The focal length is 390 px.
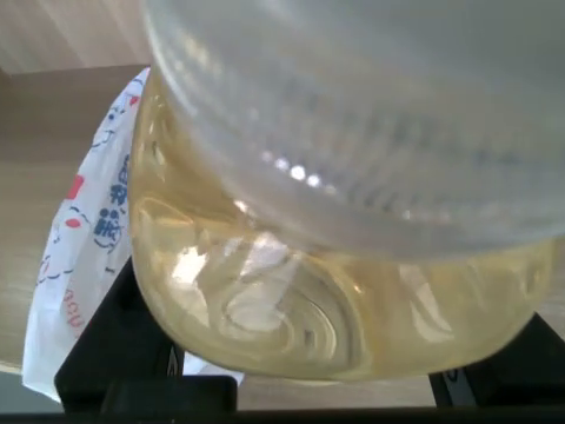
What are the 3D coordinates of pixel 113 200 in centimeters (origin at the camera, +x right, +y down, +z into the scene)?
(-16.9, -1.1, 37.3)

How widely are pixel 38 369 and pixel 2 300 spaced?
0.20 m

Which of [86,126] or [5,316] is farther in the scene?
[86,126]

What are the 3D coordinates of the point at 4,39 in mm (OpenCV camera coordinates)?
(-463, -287, 603)

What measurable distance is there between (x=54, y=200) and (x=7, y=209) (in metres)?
0.07

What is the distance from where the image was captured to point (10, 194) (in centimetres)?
51.3

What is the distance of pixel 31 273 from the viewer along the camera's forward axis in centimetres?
43.1

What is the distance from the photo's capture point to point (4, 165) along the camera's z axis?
1.812 ft

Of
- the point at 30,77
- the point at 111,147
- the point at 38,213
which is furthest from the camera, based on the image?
the point at 30,77

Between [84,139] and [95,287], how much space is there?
0.991 feet

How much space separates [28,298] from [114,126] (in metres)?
0.22

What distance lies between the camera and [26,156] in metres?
0.56

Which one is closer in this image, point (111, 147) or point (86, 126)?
point (111, 147)

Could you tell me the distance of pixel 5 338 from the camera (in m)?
0.39

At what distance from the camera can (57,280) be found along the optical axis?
305 millimetres

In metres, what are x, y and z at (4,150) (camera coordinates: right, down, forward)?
(-0.440, -0.098, 0.575)

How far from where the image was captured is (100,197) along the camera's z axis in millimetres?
358

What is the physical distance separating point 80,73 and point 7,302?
428 mm

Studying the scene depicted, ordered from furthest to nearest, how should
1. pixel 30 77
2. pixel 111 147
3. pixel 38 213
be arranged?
pixel 30 77 → pixel 38 213 → pixel 111 147

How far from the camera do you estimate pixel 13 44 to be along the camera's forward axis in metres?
0.61

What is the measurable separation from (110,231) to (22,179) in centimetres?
26.6

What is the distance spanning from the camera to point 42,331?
28.5 centimetres
